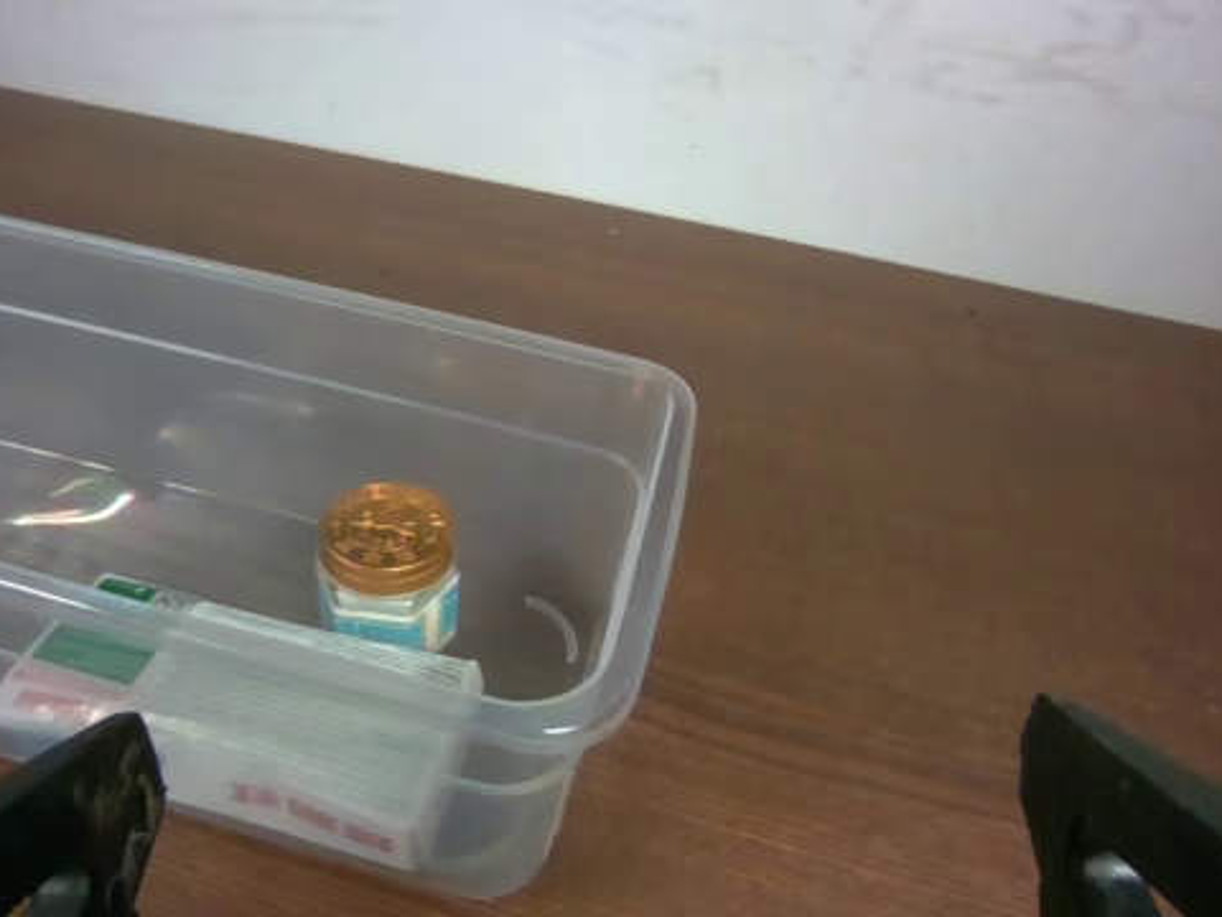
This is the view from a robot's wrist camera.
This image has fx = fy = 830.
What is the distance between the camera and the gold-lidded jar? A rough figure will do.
9 in.
